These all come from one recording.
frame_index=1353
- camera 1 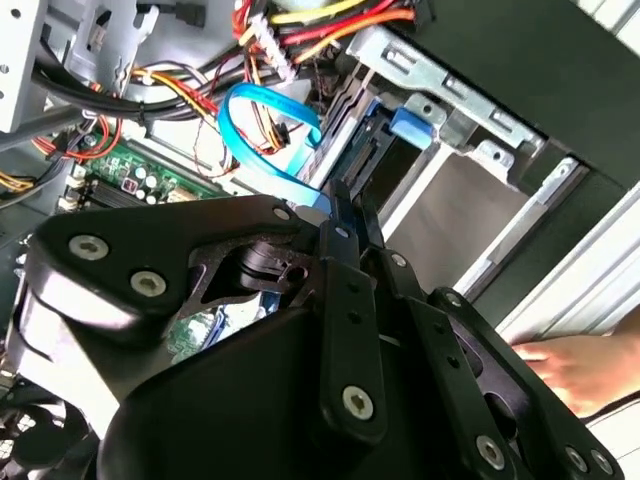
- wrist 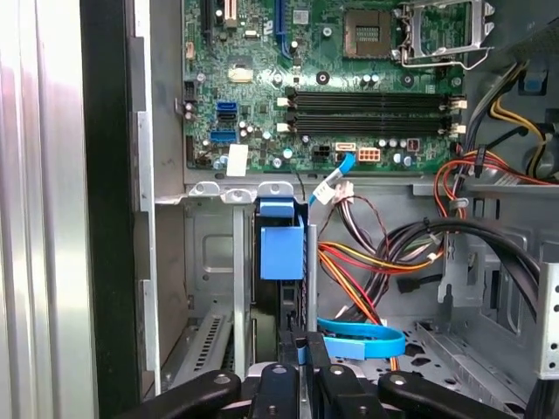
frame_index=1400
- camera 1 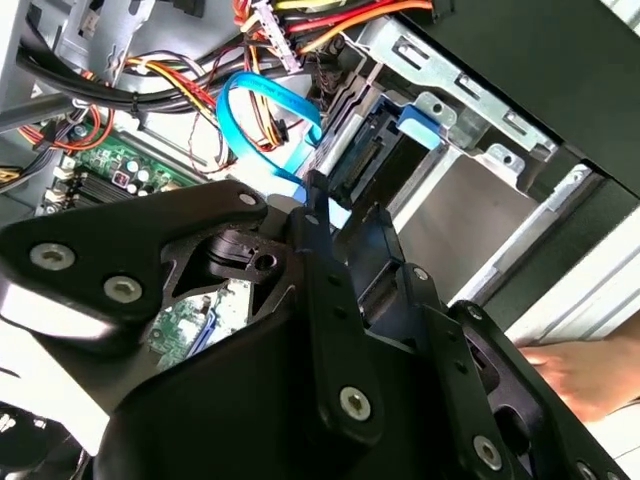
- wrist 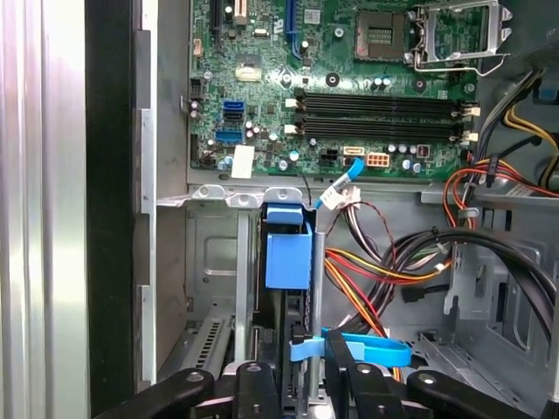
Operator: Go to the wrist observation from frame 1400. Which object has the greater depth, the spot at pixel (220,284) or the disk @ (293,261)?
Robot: the spot at pixel (220,284)
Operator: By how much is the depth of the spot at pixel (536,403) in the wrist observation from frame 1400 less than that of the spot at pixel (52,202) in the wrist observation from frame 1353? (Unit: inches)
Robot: 4.0 inches
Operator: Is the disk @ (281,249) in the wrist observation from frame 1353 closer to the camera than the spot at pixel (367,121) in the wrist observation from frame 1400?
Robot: yes
